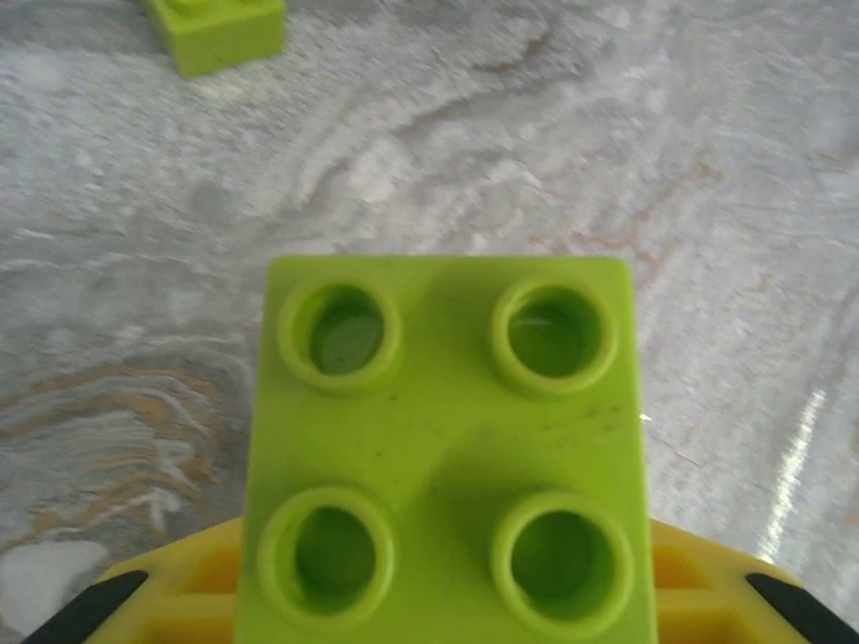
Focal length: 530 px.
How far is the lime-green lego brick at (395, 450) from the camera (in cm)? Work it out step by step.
Physical size ≈ 3.4 cm
Endpoints: (251, 450), (642, 450)
Size in the image = 642 − 251 = 391 px
Distance from the camera = focal length × physical size ÷ size in the image = 530 × 3.4 ÷ 391 = 4.6 cm
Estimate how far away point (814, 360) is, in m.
0.197
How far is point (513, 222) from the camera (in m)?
0.171
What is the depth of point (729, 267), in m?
0.195
